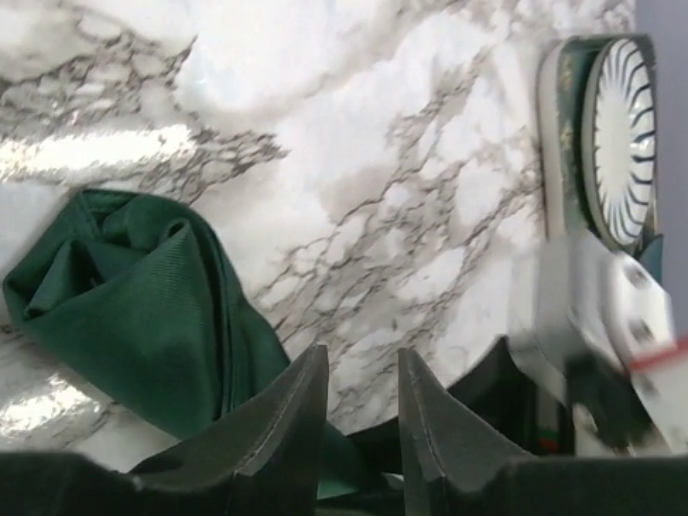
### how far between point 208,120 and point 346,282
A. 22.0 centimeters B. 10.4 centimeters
B

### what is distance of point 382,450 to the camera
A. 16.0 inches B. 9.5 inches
B

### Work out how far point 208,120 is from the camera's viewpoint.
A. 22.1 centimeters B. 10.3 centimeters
A

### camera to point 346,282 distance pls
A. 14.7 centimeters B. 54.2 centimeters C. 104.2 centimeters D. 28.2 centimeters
D

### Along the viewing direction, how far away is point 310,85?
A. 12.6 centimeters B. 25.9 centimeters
B

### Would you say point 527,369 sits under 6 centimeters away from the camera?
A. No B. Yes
A

